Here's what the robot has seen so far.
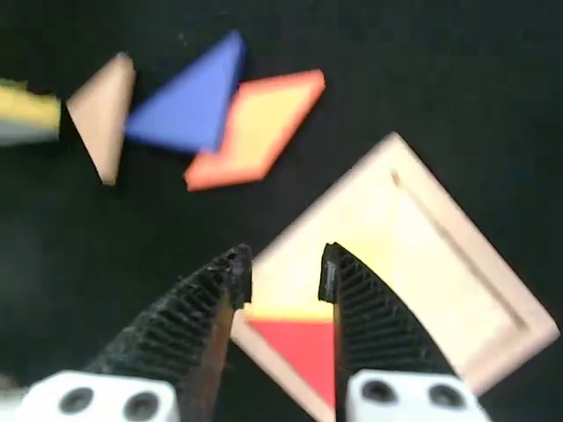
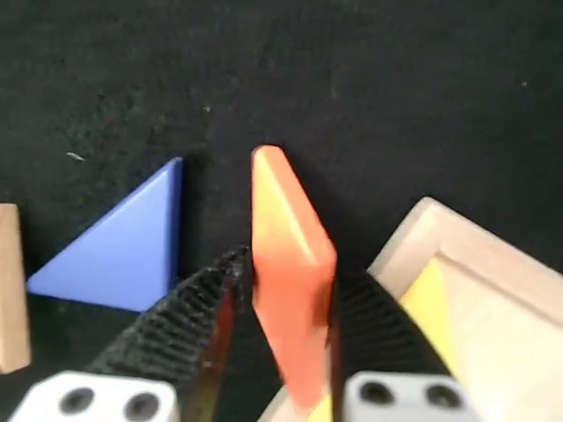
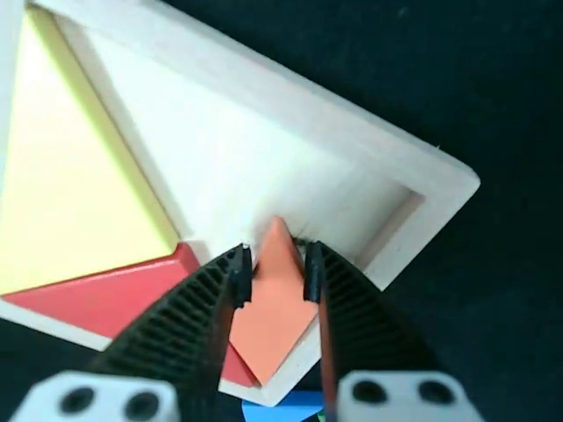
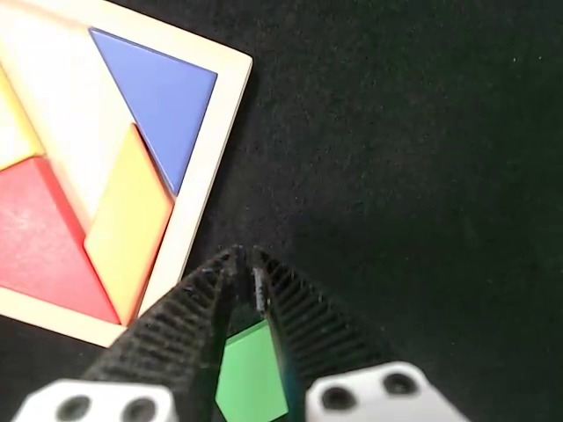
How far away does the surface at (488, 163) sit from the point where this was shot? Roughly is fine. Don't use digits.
Seventeen centimetres
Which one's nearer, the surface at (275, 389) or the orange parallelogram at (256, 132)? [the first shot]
The orange parallelogram at (256, 132)
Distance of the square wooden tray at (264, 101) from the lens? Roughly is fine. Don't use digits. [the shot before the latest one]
Ten centimetres
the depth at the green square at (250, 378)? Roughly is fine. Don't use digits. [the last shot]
Sixteen centimetres
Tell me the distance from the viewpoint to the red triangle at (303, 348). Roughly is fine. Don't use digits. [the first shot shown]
Twenty-one centimetres
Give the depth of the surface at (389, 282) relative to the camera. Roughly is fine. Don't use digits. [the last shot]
Sixteen centimetres
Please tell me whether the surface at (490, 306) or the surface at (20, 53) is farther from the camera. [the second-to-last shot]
The surface at (490, 306)
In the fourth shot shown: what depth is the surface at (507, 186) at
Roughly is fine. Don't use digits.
Seventeen centimetres
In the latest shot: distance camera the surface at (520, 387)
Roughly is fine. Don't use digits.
Seventeen centimetres
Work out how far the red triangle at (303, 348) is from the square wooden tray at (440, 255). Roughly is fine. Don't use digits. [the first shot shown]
Eight centimetres
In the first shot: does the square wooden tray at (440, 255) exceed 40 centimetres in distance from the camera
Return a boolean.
False
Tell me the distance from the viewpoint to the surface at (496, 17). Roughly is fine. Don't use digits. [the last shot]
Sixteen centimetres
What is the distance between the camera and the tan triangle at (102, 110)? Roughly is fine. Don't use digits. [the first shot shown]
Eighteen centimetres
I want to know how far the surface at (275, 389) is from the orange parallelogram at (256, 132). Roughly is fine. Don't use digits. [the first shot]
Fourteen centimetres
